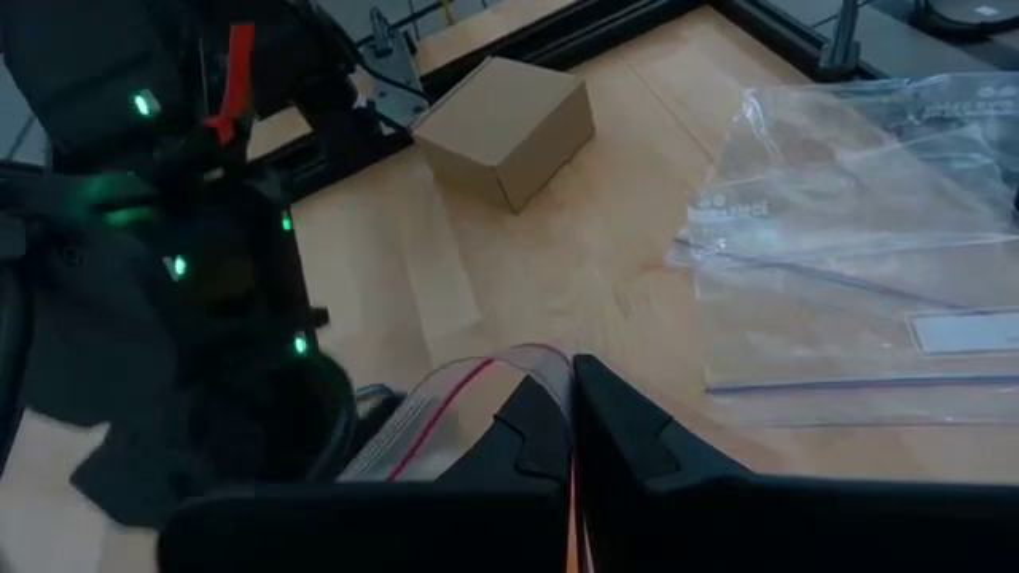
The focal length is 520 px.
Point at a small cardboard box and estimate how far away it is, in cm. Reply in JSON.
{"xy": [508, 123], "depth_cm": 39.0}
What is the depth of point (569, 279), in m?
0.357
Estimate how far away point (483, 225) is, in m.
0.413
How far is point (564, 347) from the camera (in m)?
0.328
